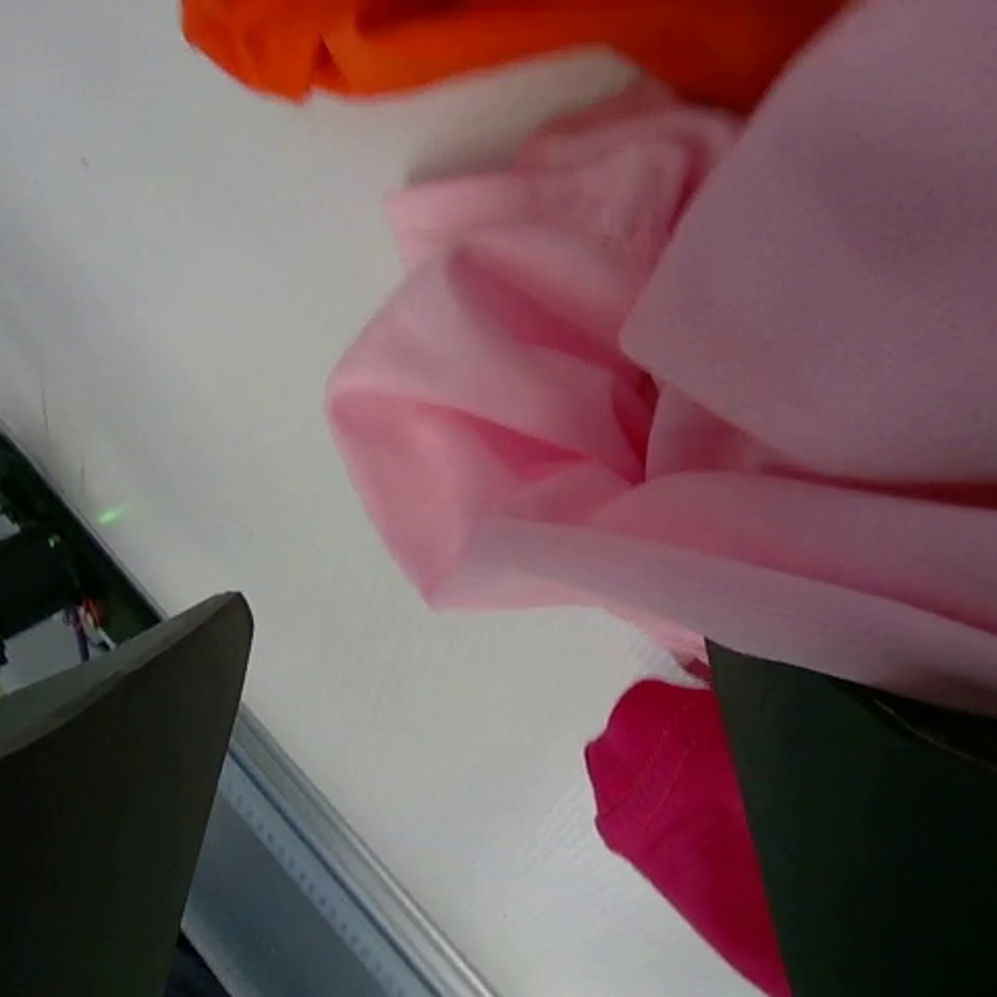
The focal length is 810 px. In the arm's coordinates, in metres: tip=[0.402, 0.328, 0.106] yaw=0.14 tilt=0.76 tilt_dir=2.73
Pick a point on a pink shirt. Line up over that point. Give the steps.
Pink shirt: at (792, 354)
Going straight down, the gripper lands at: (483, 599)
Gap right in the image ≈ 0.045 m
Gap up in the image ≈ 0.053 m
Image right, in the arm's axes = (cos(yaw), sin(yaw)) = (cos(0.14), sin(0.14)) = (0.990, 0.140)
Image up, in the arm's axes = (-sin(yaw), cos(yaw)) = (-0.140, 0.990)
Move = gap right × image right + gap up × image up = 0.045 × (0.990, 0.140) + 0.053 × (-0.140, 0.990) = (0.037, 0.059) m
Target = tip + move = (0.402, 0.328) + (0.037, 0.059) = (0.439, 0.387) m
Distance to move = √(0.037² + 0.059²) = 0.070 m
Lined up before moving (within 0.02 m)? 0.070 ≥ 0.02, so no
